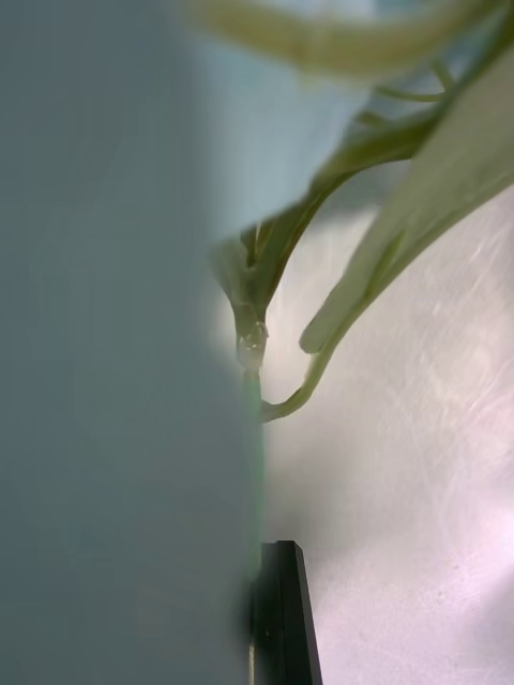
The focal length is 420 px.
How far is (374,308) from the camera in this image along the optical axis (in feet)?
0.324

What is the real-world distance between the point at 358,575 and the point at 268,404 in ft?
0.188

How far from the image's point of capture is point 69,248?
0.094m

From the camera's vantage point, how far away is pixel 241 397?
10.1 centimetres

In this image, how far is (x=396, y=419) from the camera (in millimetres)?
105

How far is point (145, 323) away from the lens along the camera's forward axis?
0.098 metres

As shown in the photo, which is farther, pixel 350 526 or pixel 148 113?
pixel 350 526

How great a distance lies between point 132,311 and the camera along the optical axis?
97 millimetres

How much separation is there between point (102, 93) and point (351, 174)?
5.6 centimetres

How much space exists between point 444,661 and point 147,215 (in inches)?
5.79

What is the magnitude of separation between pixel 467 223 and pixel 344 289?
0.031 m

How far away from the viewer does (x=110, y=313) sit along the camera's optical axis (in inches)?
3.80

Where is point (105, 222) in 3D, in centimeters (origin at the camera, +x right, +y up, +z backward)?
(-3.3, 2.7, -9.3)

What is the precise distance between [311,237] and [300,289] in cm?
1.2

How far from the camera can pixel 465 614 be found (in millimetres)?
117

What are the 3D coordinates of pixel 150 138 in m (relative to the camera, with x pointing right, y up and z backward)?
(-0.023, 0.045, -0.091)

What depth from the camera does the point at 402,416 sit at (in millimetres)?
105

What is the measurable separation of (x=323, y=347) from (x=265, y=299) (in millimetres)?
18

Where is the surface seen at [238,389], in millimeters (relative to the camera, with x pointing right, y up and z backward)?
(-4, -11, -101)
